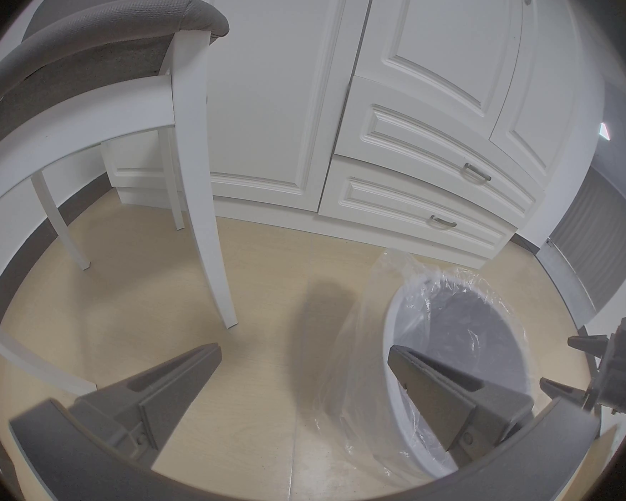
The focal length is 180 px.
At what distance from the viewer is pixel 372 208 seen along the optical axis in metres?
0.522

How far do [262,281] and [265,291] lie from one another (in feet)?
0.102

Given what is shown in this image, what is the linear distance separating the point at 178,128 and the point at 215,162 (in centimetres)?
40.4

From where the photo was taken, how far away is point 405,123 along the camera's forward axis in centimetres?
34.7

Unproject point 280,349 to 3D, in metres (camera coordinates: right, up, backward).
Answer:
(-0.063, -0.192, -0.328)

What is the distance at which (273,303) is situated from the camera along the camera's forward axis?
0.398 m

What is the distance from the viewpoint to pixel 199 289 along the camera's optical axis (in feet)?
1.239

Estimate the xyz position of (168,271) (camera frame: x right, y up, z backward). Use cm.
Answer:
(-36.4, -5.0, -38.5)

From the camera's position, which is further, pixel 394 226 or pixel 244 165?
pixel 394 226

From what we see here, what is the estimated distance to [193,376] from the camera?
0.205ft

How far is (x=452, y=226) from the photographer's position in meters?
0.525

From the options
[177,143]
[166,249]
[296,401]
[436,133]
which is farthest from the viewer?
[166,249]

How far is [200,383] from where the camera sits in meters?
0.068

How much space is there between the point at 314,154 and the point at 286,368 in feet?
1.555

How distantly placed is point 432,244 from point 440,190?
0.224 m

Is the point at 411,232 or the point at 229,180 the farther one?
the point at 411,232

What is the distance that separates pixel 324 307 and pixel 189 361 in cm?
37.1

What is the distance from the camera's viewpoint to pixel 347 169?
44.5 centimetres

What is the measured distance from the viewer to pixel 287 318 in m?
0.379

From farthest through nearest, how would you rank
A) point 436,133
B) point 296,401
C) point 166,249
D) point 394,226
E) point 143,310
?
point 394,226 → point 166,249 → point 436,133 → point 143,310 → point 296,401

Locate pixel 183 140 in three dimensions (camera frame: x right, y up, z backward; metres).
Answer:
(-0.099, 0.086, -0.111)

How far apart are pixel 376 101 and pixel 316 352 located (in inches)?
21.17
